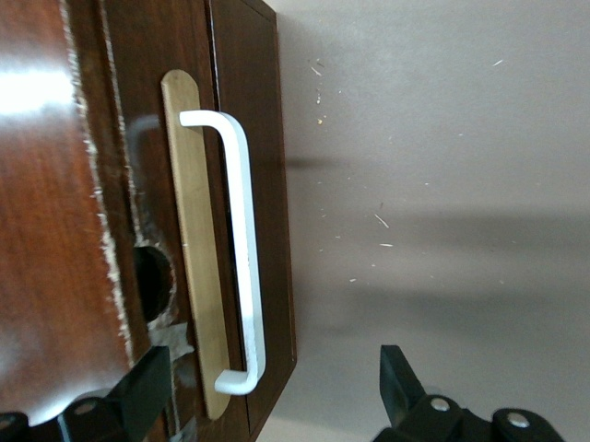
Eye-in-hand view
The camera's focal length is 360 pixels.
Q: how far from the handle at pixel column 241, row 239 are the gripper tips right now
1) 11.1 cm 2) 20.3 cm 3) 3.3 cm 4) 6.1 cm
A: 4) 6.1 cm
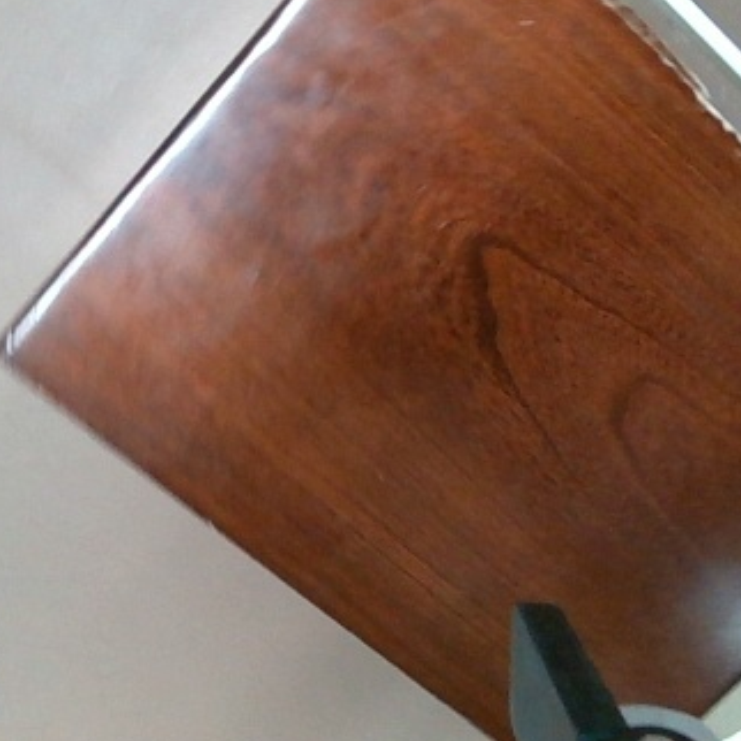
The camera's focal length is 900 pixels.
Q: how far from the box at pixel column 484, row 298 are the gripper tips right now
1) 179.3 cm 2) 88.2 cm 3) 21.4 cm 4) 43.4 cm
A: 3) 21.4 cm
